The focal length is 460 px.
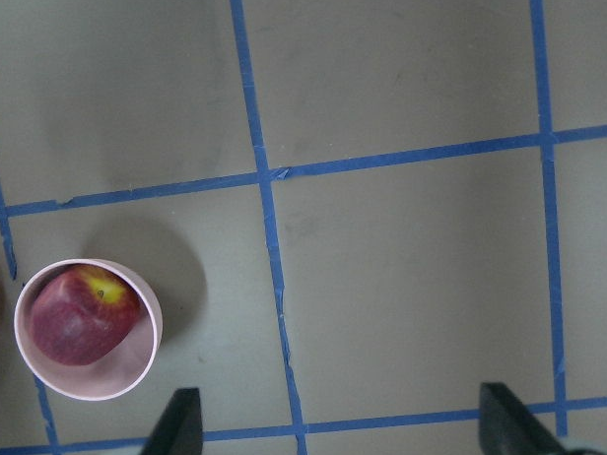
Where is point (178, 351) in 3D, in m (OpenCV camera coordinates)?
(-0.116, 0.115, 0.423)

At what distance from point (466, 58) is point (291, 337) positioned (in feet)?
0.911

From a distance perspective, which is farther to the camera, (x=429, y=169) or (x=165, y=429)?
(x=429, y=169)

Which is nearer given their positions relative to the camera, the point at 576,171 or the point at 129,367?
the point at 576,171

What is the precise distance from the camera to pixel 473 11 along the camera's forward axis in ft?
1.185

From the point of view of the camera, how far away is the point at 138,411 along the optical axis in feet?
1.429

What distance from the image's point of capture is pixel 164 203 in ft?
1.317

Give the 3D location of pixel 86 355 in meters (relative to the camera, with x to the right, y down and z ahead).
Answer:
(-0.173, 0.102, 0.363)

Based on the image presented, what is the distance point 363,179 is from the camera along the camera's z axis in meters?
0.386

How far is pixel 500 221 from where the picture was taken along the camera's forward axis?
384 mm

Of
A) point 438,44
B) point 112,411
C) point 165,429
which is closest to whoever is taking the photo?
point 165,429

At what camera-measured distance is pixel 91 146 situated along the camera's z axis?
39.8cm

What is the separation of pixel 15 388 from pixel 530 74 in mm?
544

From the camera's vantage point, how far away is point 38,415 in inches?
17.43

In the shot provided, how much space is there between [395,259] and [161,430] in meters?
0.300

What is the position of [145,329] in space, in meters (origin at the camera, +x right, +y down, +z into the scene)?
(-0.143, 0.093, 0.413)

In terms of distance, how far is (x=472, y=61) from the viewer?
0.367 m

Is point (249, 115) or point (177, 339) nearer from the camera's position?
point (249, 115)

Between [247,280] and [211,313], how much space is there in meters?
0.047

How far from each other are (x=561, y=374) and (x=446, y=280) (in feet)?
0.441

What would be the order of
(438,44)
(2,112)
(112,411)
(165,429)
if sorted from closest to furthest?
(165,429)
(438,44)
(2,112)
(112,411)

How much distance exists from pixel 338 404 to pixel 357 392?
2.1cm

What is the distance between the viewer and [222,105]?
0.385 metres
